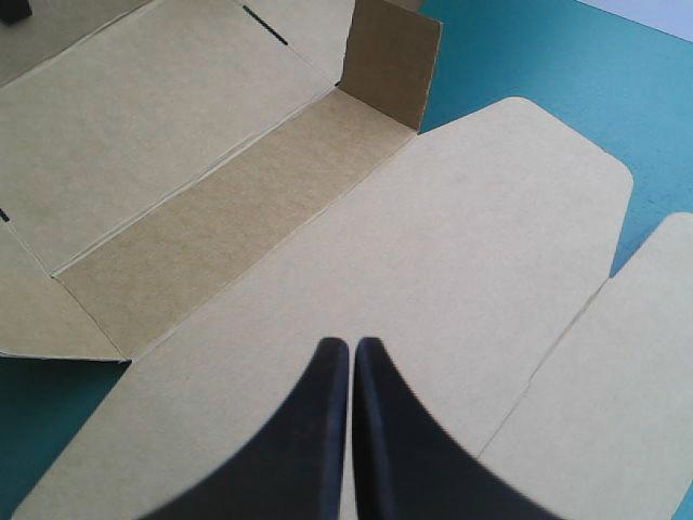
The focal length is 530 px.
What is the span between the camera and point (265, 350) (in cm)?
33.8

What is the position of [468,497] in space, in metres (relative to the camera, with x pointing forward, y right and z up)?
(0.064, 0.015, -0.031)

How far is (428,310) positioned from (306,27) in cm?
35.3

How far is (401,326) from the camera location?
0.357 m

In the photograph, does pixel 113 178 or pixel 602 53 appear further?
pixel 602 53

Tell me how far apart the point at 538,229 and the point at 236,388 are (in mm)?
256

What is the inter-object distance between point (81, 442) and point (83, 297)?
0.309 ft

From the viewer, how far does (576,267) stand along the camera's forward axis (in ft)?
1.309

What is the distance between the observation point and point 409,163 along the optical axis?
453 mm

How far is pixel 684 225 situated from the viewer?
43.5 cm

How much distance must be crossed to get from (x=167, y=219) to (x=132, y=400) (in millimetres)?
135

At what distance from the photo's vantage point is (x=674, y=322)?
0.377 meters

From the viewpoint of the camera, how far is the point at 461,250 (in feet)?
1.311

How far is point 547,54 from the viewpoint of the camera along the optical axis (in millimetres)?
574

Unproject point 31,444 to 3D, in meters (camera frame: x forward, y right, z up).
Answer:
(0.296, -0.171, -0.115)

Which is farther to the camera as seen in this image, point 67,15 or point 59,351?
point 67,15

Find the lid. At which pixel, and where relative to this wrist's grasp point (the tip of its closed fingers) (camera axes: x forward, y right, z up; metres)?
(467, 249), offset (0.278, 0.090, 0.021)

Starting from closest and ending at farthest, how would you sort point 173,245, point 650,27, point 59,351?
point 59,351
point 173,245
point 650,27
